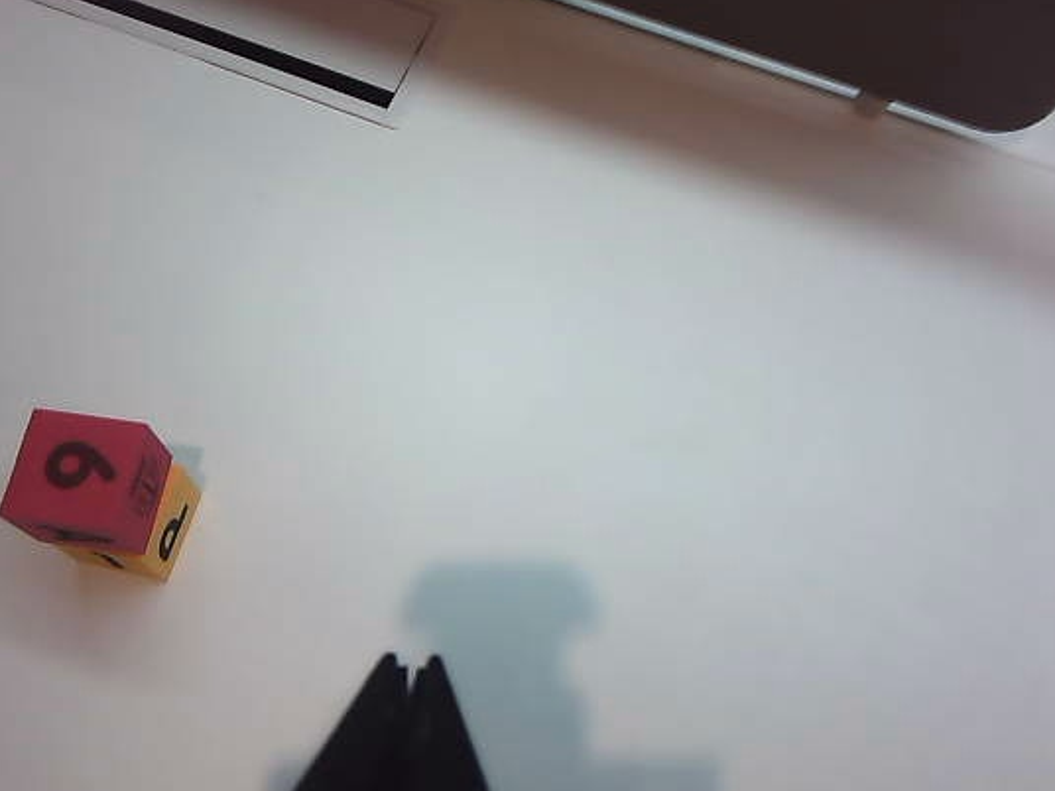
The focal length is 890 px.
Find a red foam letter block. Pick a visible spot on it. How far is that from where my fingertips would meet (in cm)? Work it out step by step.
Where the fingertips would meet: at (415, 695), depth ≈ 9.6 cm
Red foam letter block: at (87, 477), depth ≈ 39.8 cm
Forward = object depth - fingertip depth = 39.8 - 9.6 = 30.2 cm
Right of the fingertips ≈ -17.3 cm
Down from the fingertips ≈ 2.0 cm
Distance = √(forward² + right² + down²) = √(30.2² + (-17.3)² + 2.0²) = 34.9 cm
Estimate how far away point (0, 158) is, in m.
0.582
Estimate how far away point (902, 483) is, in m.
0.538
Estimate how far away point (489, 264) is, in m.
0.579
